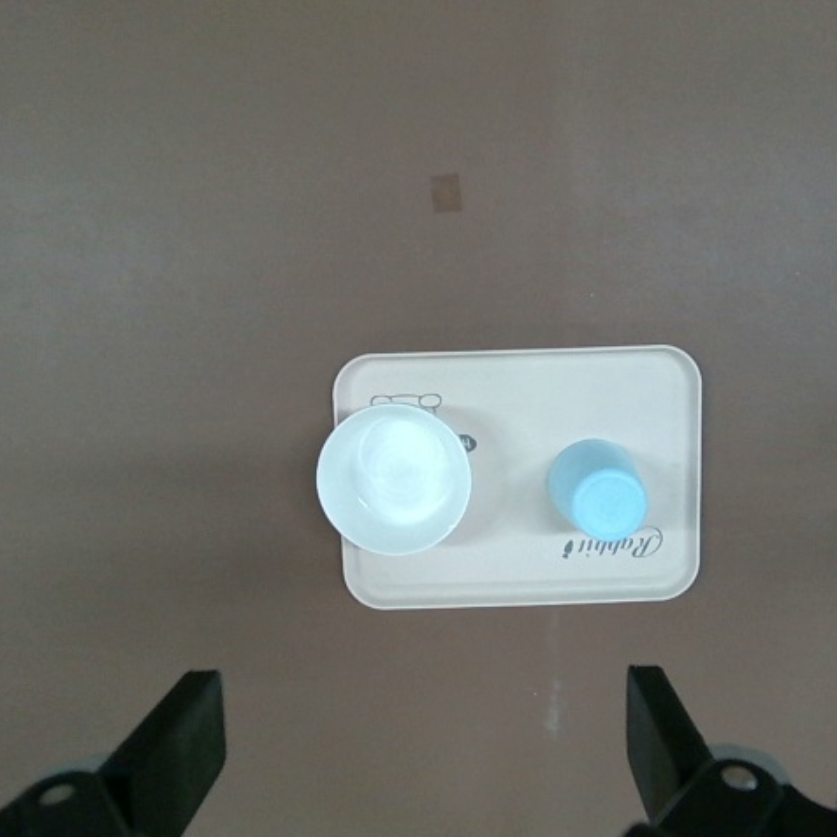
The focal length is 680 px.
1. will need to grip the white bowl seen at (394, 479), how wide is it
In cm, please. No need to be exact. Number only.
12
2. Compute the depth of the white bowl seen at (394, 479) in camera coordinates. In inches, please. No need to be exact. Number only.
22
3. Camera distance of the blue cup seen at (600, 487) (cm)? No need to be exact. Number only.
50
